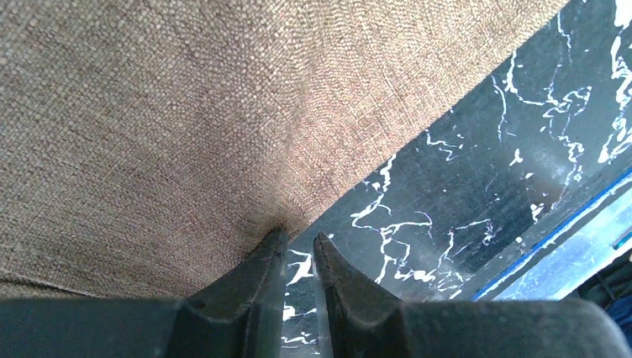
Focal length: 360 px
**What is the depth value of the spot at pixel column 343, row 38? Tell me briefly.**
Around 100 millimetres.

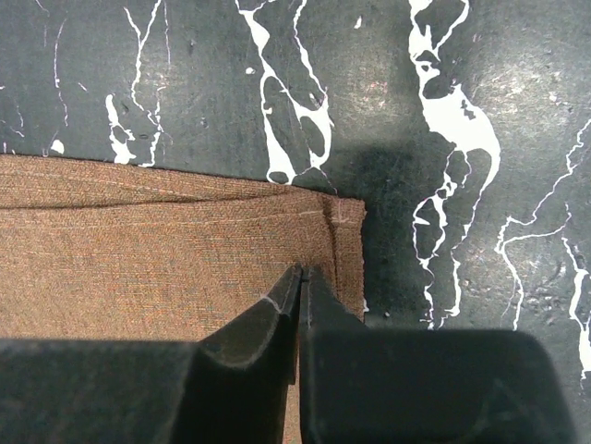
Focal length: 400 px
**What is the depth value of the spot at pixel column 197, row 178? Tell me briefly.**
Around 155 millimetres.

